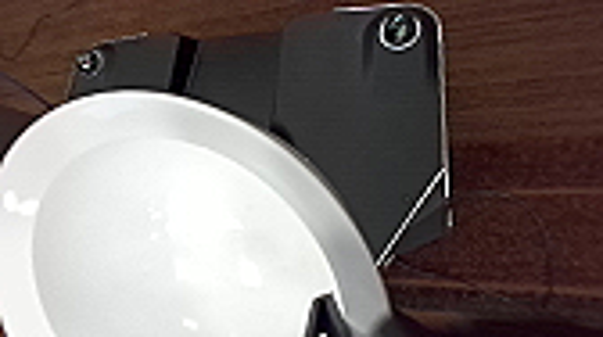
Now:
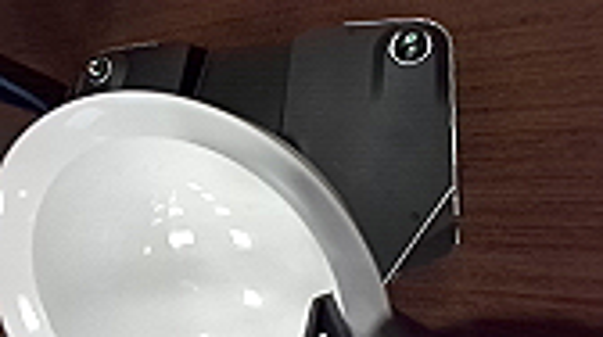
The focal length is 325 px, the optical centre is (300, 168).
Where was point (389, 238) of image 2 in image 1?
[380, 223]
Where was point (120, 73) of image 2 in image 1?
[112, 66]
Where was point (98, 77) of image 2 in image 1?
[90, 70]
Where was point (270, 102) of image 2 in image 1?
[262, 91]
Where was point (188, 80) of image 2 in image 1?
[180, 72]
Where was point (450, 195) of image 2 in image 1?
[440, 180]
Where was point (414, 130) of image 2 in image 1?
[404, 117]
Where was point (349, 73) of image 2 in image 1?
[340, 61]
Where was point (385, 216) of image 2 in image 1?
[377, 202]
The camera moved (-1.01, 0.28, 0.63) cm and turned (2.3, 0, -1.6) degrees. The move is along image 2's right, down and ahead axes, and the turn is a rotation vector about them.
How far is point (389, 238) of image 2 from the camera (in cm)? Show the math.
Same point in image 1: (380, 223)
Lens distortion: small
Corrected for the turn = (380, 223) rotated by (-2.3, 0, 1.6) degrees = (379, 239)
Shift in x = 379 - 389 = -10 px
Pixels from centre = 379 - 300 = 79 px
Depth = (focal length * move right - pixels from centre * move ahead) / shift = (325 * (-1.01) - 79 * 0.63) / (-10) = (-328.25 - 49.77) / (-10) = -378.02 / (-10) = 37.8 cm
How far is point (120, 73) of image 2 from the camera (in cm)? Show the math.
Same point in image 1: (112, 66)
Lens distortion: small
Corrected for the turn = (112, 66) rotated by (-2.3, 0, 1.6) degrees = (117, 75)
Shift in x = 117 - 120 = -3 px, too small to triangulate
Estimated depth ≈ 59.2 cm
